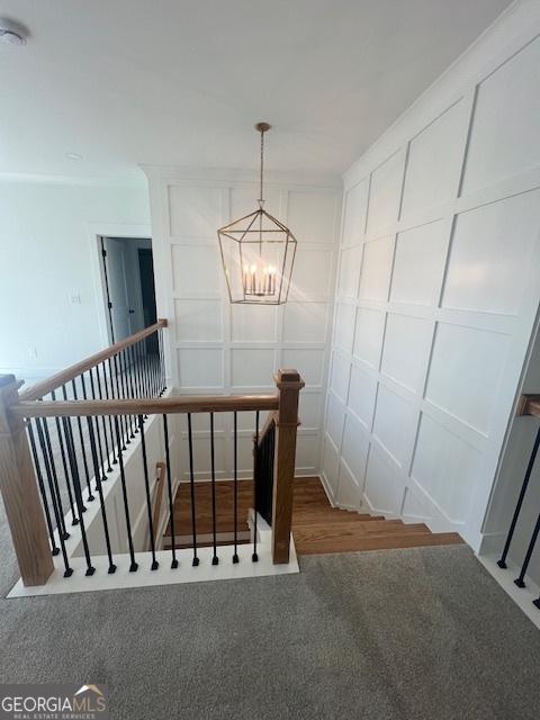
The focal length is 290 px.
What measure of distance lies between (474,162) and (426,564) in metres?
1.93

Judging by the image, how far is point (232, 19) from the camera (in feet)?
4.13

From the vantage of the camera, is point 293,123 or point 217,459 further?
point 217,459

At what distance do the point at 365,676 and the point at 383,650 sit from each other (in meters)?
0.11

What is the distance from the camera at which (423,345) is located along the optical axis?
1.85m

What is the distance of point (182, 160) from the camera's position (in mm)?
2777

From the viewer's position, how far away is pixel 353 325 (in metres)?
2.98

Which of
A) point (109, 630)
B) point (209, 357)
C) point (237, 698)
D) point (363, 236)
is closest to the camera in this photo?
point (237, 698)

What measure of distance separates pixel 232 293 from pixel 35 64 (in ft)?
6.97

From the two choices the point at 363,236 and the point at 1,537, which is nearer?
the point at 1,537

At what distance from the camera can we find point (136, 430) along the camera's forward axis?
8.45 feet

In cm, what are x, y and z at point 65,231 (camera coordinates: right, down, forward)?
(-261, -165, 373)

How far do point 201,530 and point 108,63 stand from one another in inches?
142

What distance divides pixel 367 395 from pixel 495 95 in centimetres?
205

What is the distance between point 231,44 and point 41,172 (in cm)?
316

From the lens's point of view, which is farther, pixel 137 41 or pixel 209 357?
pixel 209 357

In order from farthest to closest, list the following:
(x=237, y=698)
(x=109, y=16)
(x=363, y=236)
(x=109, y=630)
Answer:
(x=363, y=236) > (x=109, y=16) > (x=109, y=630) > (x=237, y=698)

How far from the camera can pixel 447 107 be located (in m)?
1.61

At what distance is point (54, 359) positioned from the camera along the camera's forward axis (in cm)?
408

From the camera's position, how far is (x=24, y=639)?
1.01 m

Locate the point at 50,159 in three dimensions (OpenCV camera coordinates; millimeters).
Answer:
(-2175, -1986, 2887)

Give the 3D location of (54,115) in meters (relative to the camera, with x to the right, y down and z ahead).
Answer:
(-1.51, -1.72, 2.05)

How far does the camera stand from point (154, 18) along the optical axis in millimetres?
1258
